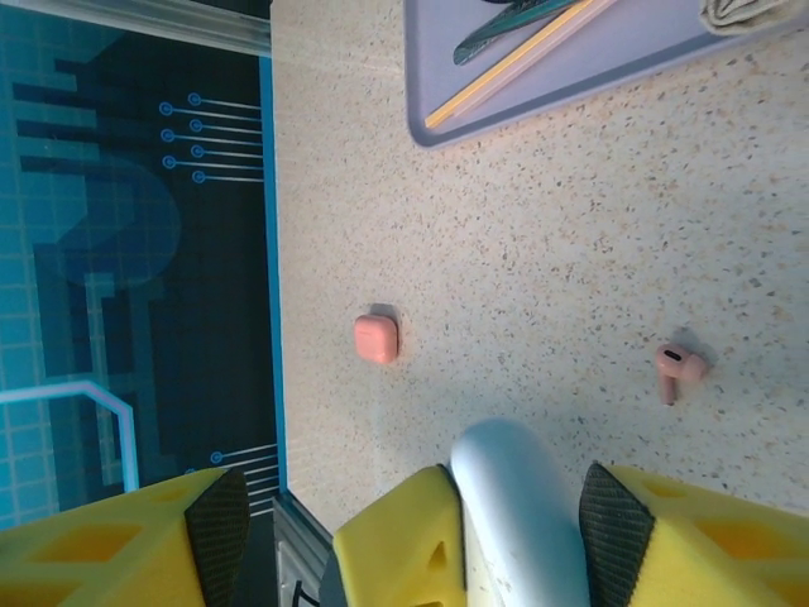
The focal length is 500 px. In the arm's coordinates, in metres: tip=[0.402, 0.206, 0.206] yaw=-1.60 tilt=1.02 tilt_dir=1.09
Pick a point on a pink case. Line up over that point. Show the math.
Pink case: pixel (374, 331)
Where the gripper would land: (472, 474)
Gap right in the picture ≈ -0.321 m
Gap up in the picture ≈ -0.013 m (as if seen from straight overhead; perspective puts the point's pixel above the landing spot)
Picture right, in the arm's axes = (cos(yaw), sin(yaw)) = (cos(-1.60), sin(-1.60)) = (-0.029, -1.000)
Picture up, in the arm's axes = (-sin(yaw), cos(yaw)) = (1.000, -0.029)
Move = gap right × picture right + gap up × picture up = -0.321 × (-0.029, -1.000) + (-0.013) × (1.000, -0.029) = (-0.004, 0.321) m
Target = tip + move = (0.402, 0.206) + (-0.004, 0.321) = (0.398, 0.527) m
Length of the move = √((-0.004)² + 0.321²) = 0.321 m
Lined up already (within 0.02 m)? 0.321 ≥ 0.02, so no
